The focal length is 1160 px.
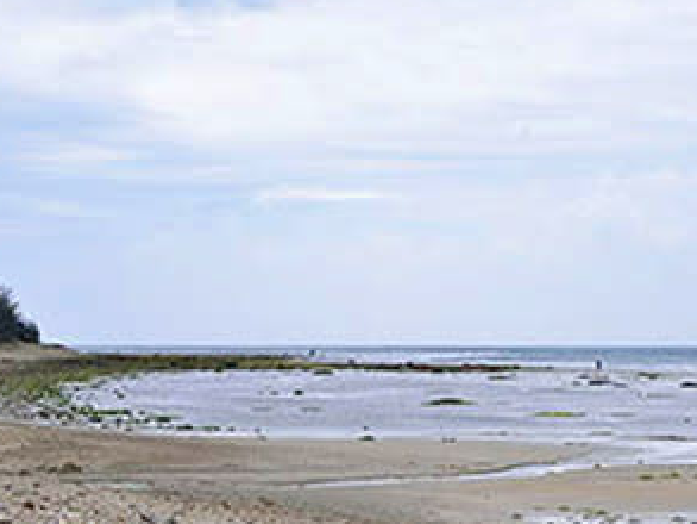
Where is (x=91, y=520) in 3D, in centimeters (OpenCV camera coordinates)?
(-262, 264, 1164)

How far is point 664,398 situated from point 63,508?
135 ft

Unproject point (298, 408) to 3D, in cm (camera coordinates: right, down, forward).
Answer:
(-169, 498, 3884)

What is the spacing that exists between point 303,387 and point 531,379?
21917 millimetres

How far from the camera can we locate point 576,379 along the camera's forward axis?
234ft

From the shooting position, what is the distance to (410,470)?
67.4ft

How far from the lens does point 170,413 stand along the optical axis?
34.9 m

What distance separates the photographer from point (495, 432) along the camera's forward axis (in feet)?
97.1

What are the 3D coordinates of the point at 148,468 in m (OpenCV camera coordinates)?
(-3.40, 3.51, 19.45)

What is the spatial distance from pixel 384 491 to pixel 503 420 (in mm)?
17563

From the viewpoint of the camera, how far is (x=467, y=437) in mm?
27751

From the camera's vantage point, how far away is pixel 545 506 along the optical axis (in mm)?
16568

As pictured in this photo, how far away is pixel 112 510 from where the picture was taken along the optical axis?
12400 mm

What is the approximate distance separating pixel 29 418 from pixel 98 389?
64.5ft

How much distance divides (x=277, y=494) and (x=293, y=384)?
140ft

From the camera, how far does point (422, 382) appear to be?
65.8 meters

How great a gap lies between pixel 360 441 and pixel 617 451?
5.64m

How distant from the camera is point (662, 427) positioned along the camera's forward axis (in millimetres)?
32486
